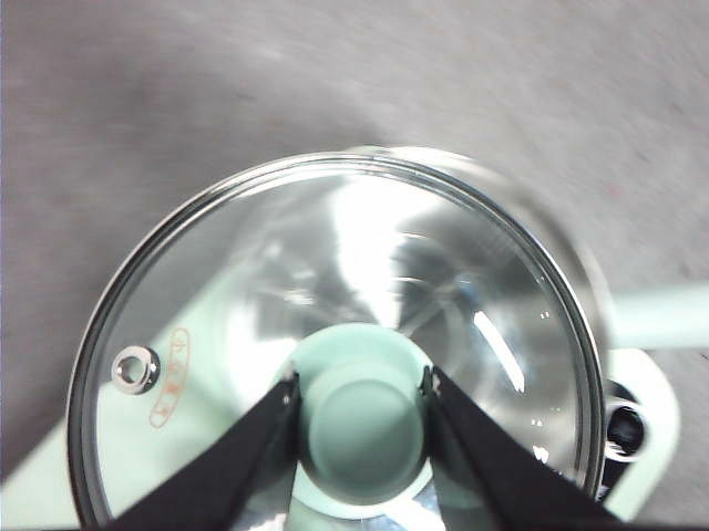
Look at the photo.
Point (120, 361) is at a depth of 0.138 m.
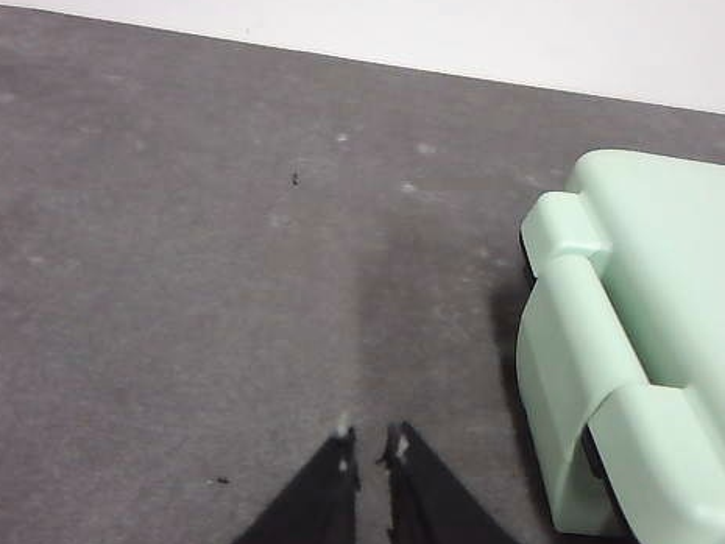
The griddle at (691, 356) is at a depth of 0.215 m.
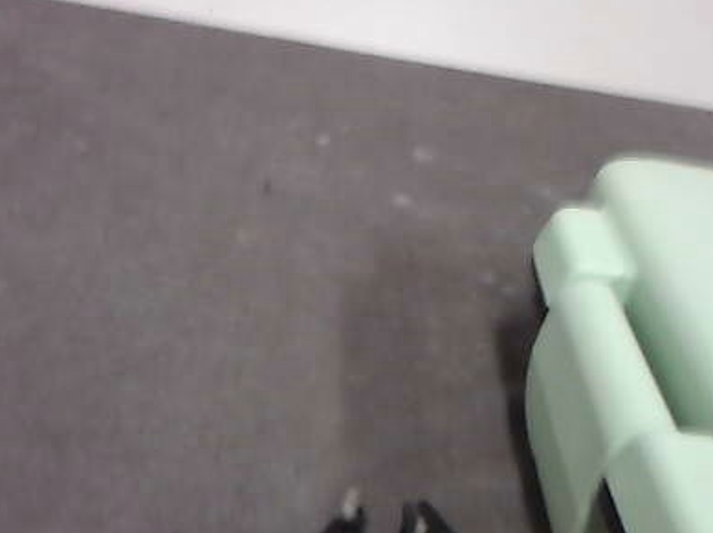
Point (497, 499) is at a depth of 0.282 m.
